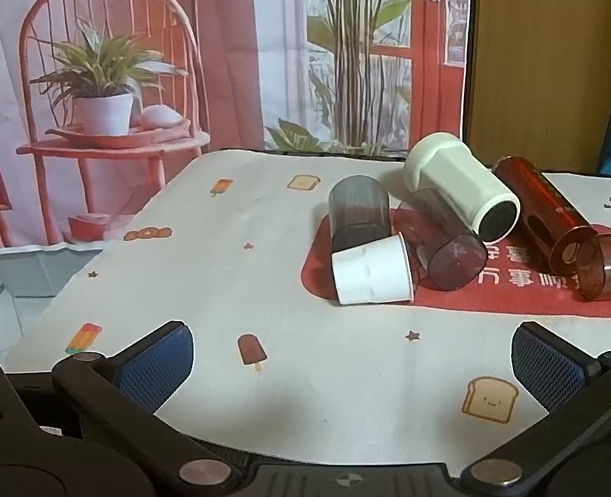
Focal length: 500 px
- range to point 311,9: 0.780 m
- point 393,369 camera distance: 0.388 m
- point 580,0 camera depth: 0.585 m
